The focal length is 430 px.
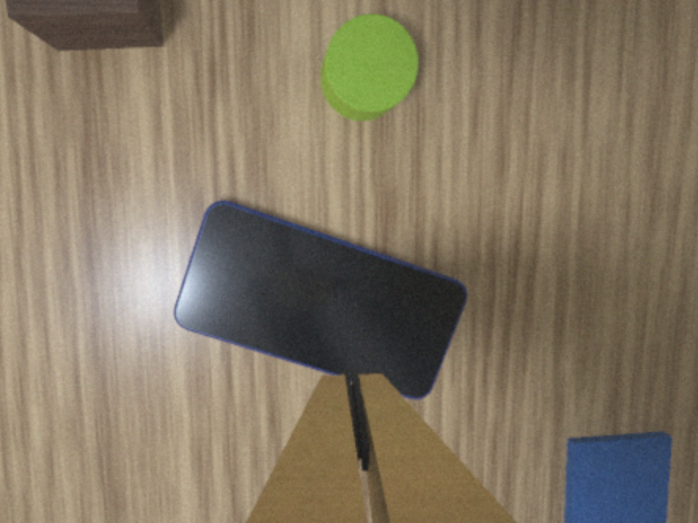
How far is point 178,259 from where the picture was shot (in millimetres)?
216

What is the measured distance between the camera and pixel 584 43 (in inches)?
9.25

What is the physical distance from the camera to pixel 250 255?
213 millimetres

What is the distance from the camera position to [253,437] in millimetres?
236

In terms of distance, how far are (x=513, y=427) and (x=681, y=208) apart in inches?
6.00

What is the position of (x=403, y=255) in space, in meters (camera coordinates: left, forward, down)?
(-0.027, 0.235, -0.004)

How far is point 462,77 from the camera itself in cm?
22.7

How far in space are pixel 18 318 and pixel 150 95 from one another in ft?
0.432

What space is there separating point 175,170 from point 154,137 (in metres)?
0.019

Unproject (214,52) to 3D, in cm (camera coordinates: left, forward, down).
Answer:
(6.7, 20.5, -10.3)

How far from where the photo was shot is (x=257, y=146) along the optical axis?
215mm

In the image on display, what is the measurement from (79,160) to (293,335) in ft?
0.452

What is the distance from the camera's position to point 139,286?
21.4 cm

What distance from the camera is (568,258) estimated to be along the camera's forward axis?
251mm
